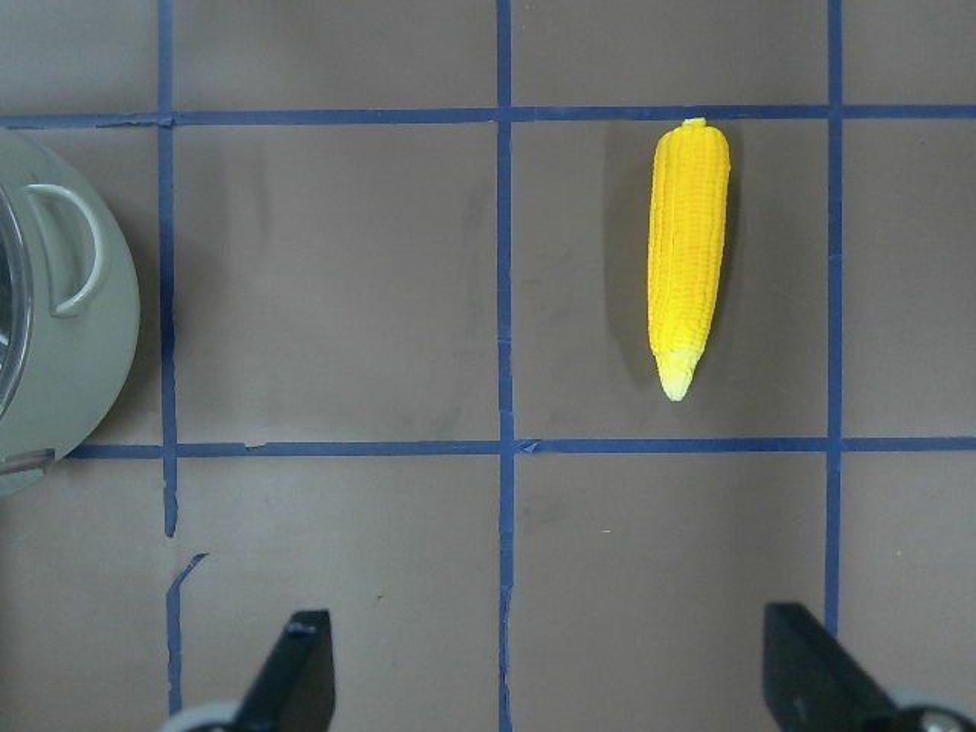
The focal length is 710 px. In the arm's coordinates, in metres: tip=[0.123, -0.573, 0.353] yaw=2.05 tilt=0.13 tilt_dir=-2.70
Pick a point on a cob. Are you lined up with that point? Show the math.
Cob: at (690, 189)
Where the gripper would land: (510, 460)
Gap right in the picture ≈ 0.119 m
Gap up in the picture ≈ 0.179 m
Picture right, in the arm's axes = (cos(yaw), sin(yaw)) = (cos(2.05), sin(2.05)) = (-0.461, 0.887)
Picture up, in the arm's axes = (-sin(yaw), cos(yaw)) = (-0.887, -0.461)
Move = gap right × picture right + gap up × picture up = 0.119 × (-0.461, 0.887) + 0.179 × (-0.887, -0.461) = (-0.214, 0.023) m
Goal = tip + move = (0.123, -0.573) + (-0.214, 0.023) = (-0.091, -0.550) m
Distance to move = √((-0.214)² + 0.023²) = 0.215 m
Lined up (within 0.02 m)? 0.215 ≥ 0.02, so no
